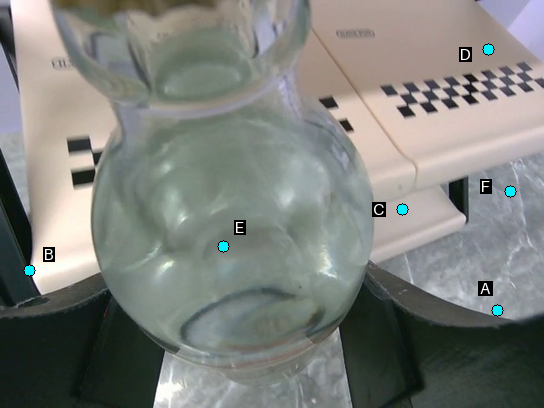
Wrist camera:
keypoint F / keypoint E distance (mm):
632
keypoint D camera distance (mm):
333
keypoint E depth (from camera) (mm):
84
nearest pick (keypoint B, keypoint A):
keypoint B
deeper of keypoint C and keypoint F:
keypoint F
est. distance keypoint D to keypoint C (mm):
214
